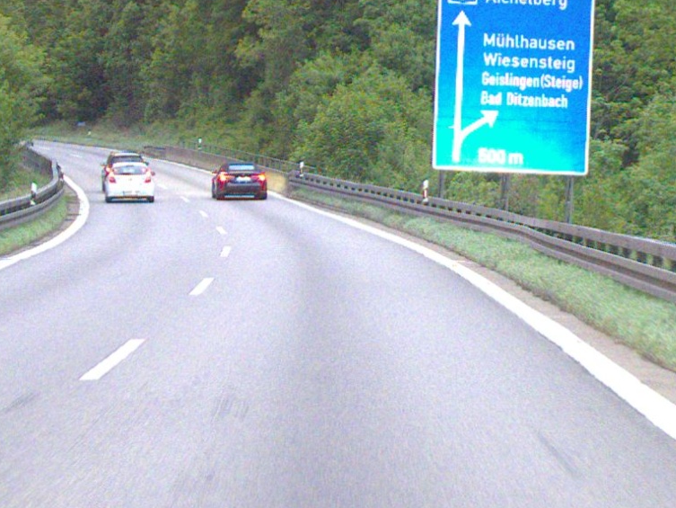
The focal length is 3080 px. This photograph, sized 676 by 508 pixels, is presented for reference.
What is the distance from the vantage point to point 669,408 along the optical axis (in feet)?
69.6

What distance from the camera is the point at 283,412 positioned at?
21.2m

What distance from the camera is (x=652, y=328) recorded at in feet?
97.7

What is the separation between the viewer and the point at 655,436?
1870 cm
